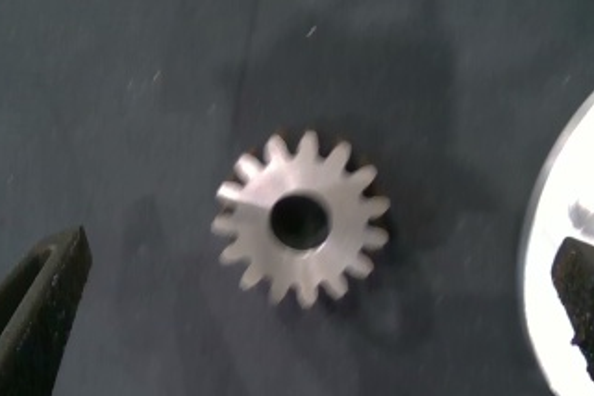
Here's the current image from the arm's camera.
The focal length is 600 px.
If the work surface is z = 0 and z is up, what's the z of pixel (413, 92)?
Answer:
around 0.0 cm
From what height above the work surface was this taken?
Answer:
around 16.5 cm
